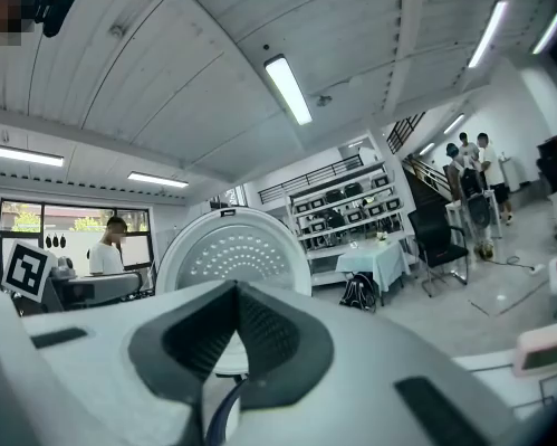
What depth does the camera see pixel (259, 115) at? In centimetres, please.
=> It's about 212.3 centimetres away.
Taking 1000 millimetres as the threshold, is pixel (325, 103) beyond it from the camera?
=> Yes
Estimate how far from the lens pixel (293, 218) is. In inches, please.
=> I'd say 126.1 inches.
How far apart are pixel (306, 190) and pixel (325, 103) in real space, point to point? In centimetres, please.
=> Somewhere around 175.1 centimetres.
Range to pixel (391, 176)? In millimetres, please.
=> Looks like 2698 millimetres.
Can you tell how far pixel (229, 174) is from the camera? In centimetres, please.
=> That's 387.4 centimetres.
